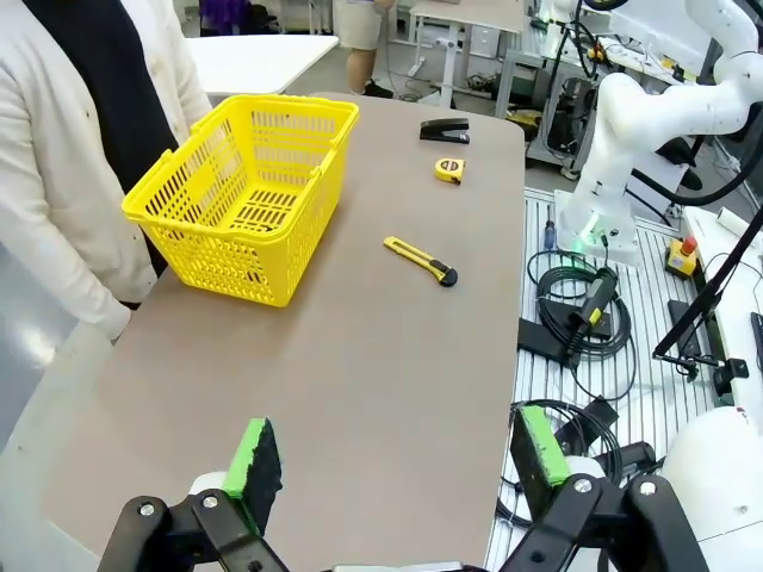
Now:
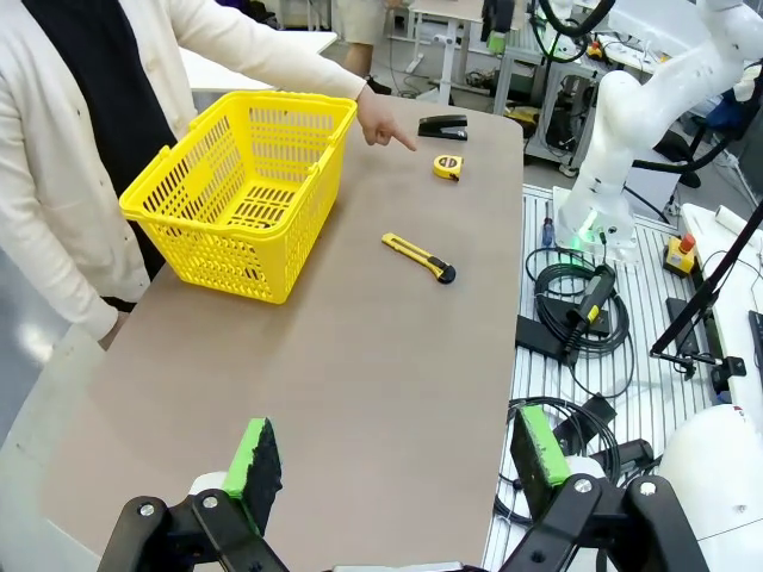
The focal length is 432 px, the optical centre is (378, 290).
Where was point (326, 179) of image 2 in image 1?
[328, 182]
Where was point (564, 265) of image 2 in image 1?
[566, 268]
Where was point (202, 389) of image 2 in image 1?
[204, 391]
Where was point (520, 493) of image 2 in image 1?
[522, 496]
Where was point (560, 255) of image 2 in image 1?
[562, 258]
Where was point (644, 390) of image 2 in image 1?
[646, 392]
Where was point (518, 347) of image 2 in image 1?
[519, 350]
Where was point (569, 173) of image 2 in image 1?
[570, 176]
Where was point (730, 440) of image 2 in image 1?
[731, 441]
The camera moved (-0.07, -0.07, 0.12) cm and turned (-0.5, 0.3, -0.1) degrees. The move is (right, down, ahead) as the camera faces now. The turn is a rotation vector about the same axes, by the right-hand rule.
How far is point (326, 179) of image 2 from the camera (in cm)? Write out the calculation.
In image 1: (328, 182)
Lens distortion: small
Without the rotation = (328, 182) rotated by (0.5, -0.3, 0.1) degrees = (326, 178)
Parallax in y = 178 − 179 = -1 px, too small to triangulate
Depth by eye ≈ 65.4 cm
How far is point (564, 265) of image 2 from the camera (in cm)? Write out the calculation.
In image 1: (566, 268)
Lens distortion: too large to triangulate
Depth by eye ≈ 91.1 cm
